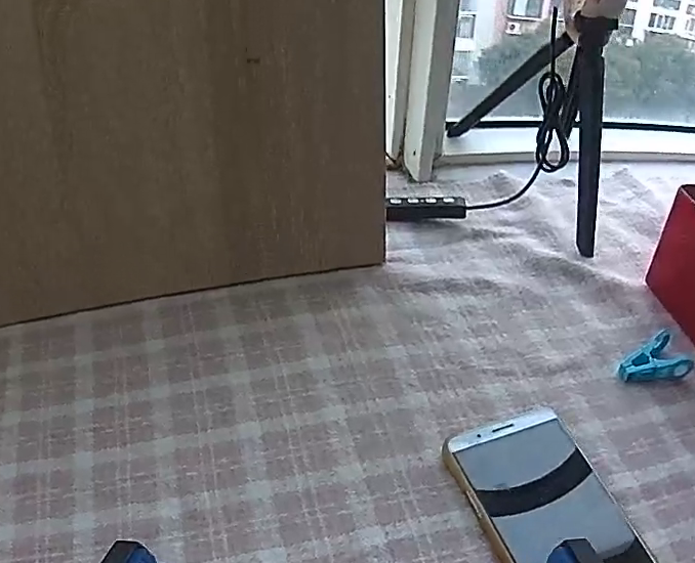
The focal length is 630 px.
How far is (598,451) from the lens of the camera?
32.9 centimetres

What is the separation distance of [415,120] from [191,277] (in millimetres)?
238

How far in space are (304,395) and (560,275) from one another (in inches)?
8.68

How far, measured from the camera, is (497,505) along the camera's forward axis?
0.291 meters

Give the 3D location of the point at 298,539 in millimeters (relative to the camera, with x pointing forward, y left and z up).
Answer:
(283, 24, -124)

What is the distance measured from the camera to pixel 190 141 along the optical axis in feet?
1.248

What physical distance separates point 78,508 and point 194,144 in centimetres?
22.6

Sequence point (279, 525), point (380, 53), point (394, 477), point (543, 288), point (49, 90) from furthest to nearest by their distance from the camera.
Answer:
1. point (543, 288)
2. point (380, 53)
3. point (49, 90)
4. point (394, 477)
5. point (279, 525)

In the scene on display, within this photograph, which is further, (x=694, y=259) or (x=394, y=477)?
(x=694, y=259)

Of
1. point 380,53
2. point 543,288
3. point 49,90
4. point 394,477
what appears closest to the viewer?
point 394,477

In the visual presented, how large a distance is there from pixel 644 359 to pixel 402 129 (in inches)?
11.26

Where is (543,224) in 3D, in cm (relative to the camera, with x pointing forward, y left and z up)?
(50.5, -16.2, 5.0)

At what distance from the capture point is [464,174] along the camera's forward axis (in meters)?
0.568

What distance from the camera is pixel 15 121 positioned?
34.1cm

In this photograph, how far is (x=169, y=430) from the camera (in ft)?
1.092

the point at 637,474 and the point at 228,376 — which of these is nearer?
the point at 637,474

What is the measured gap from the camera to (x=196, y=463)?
1.040ft

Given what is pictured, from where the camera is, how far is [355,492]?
306 mm

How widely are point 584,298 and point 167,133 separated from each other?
0.308 meters

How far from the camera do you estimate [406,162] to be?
55.7cm

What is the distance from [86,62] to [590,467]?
1.214 feet

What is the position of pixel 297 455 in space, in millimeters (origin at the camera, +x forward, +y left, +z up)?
(323, 27, -92)
